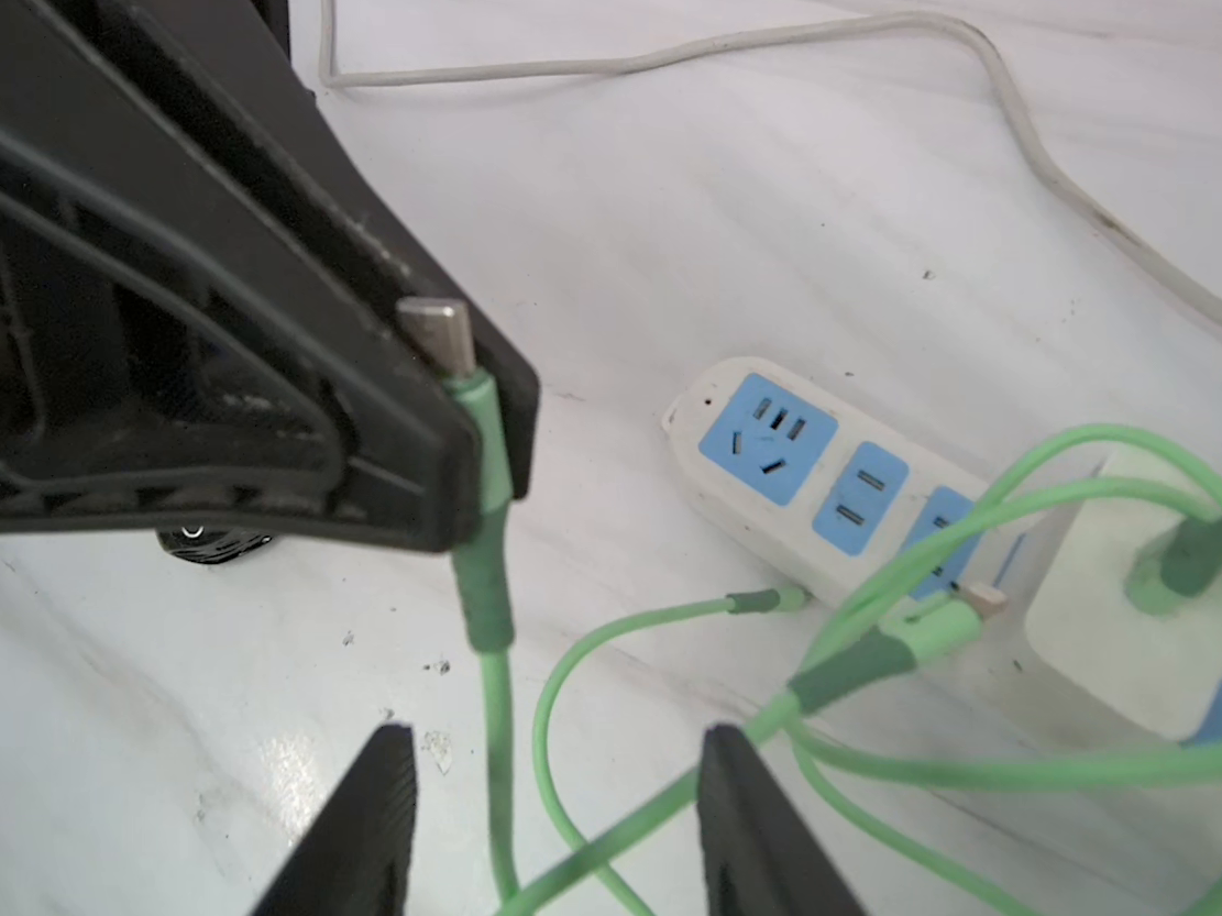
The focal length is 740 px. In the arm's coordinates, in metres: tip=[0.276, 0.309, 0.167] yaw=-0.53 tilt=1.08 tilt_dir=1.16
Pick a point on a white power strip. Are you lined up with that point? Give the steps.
White power strip: pixel (802, 475)
Spot straight below the gripper: (666, 848)
Gap right in the picture: about 0.053 m
Gap up in the picture: about 0.091 m
Picture right, in the arm's axes = (cos(yaw), sin(yaw)) = (cos(-0.53), sin(-0.53)) = (0.863, -0.506)
Picture up, in the arm's axes = (-sin(yaw), cos(yaw)) = (0.506, 0.863)
Move = gap right * picture right + gap up * picture up = 0.053 * (0.863, -0.506) + 0.091 * (0.506, 0.863) = (0.092, 0.052) m
New position = tip + move = (0.276, 0.309) + (0.092, 0.052) = (0.368, 0.361) m
Length of the move = sqrt(0.092^2 + 0.052^2) = 0.106 m
Lined up (within 0.02 m)? 0.106 >= 0.02, so no
